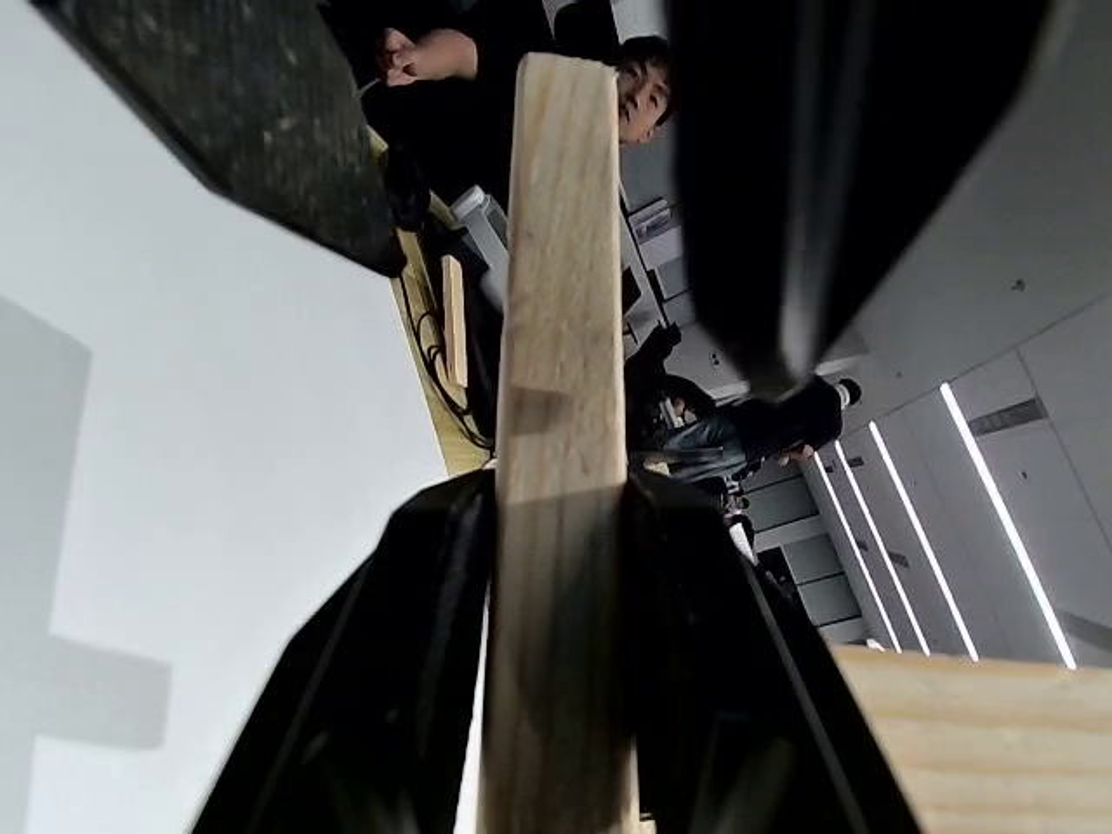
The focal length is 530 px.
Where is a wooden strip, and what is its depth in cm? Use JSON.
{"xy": [558, 746], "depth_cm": 7.8}
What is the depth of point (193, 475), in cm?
23.2
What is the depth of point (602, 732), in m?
0.08
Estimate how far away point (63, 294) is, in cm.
20.8
